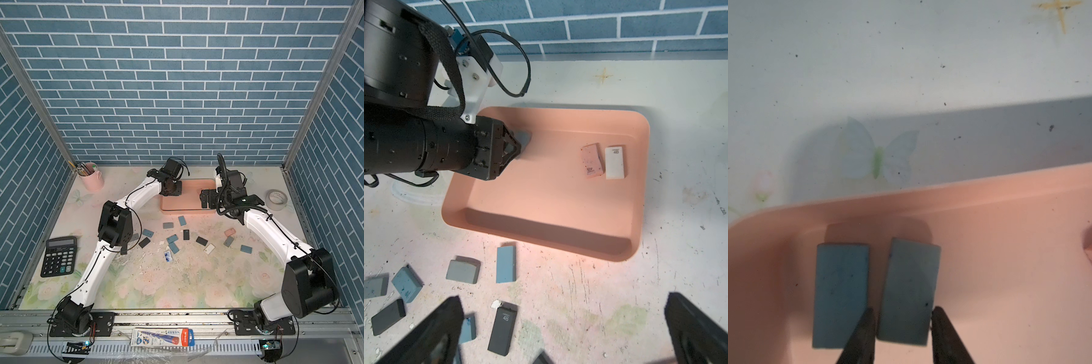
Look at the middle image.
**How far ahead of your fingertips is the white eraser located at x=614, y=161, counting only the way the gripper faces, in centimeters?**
22.8 cm.

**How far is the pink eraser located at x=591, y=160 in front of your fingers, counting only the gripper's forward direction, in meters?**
0.238 m.

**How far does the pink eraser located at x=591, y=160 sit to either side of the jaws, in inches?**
1.9 in to the right.

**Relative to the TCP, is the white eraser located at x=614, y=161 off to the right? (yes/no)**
Yes.

